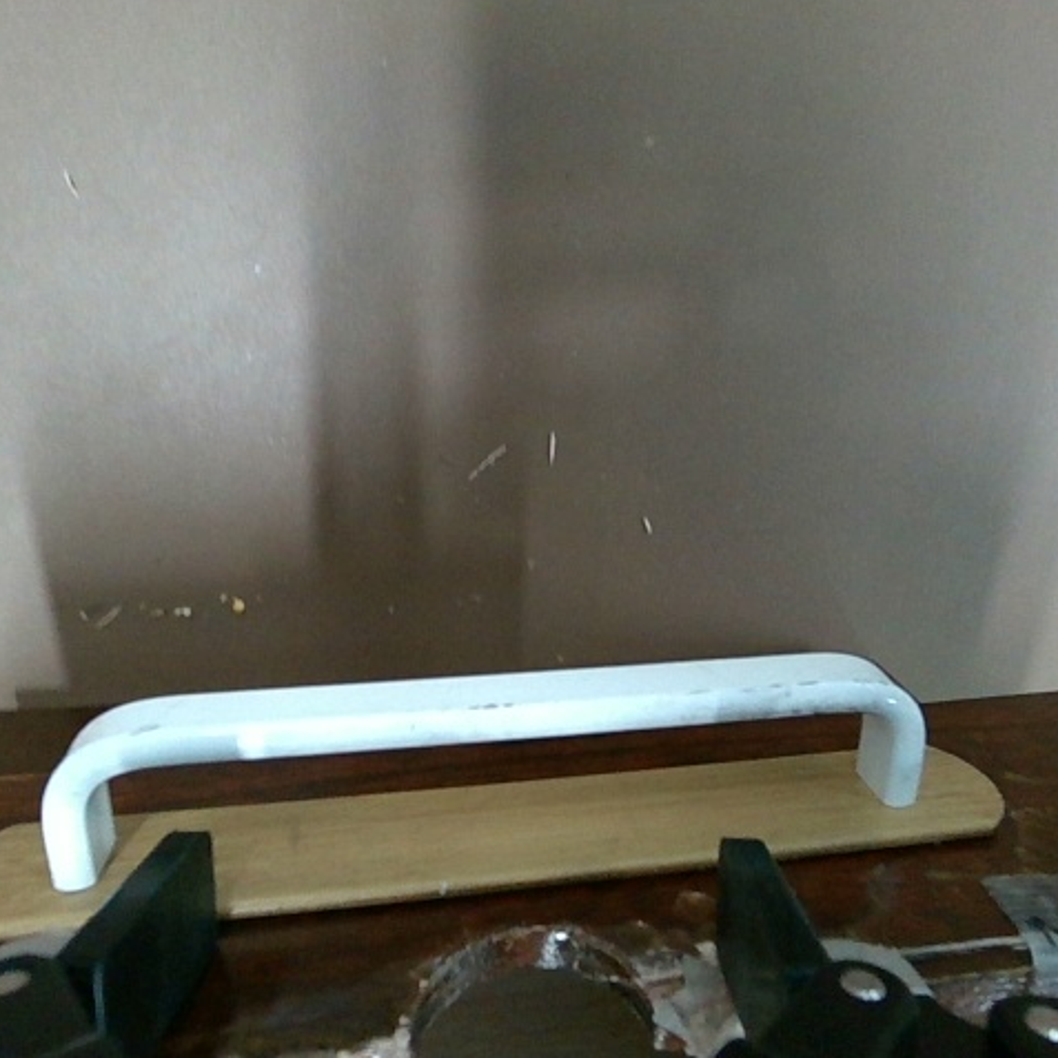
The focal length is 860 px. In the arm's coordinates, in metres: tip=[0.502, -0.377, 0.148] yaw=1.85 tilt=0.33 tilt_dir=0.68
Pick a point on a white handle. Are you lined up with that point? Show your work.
White handle: at (469, 710)
Spot straight below the gripper: (429, 548)
Error right in the image ≈ 0.003 m
Error up in the image ≈ 0.028 m (as if seen from straight overhead; perspective puts the point's pixel below the landing spot)
Image right, in the arm's axes = (cos(yaw), sin(yaw)) = (cos(1.85), sin(1.85)) = (-0.276, 0.961)
Image up, in the arm's axes = (-sin(yaw), cos(yaw)) = (-0.961, -0.276)
Move = error right * image right + error up * image up = 0.003 * (-0.276, 0.961) + 0.028 * (-0.961, -0.276) = (-0.028, -0.005) m
New position = tip + move = (0.502, -0.377) + (-0.028, -0.005) = (0.474, -0.382) m
Length of the move = sqrt((-0.028)^2 + (-0.005)^2) = 0.028 m
Lined up (within 0.02 m)? 0.028 >= 0.02, so no
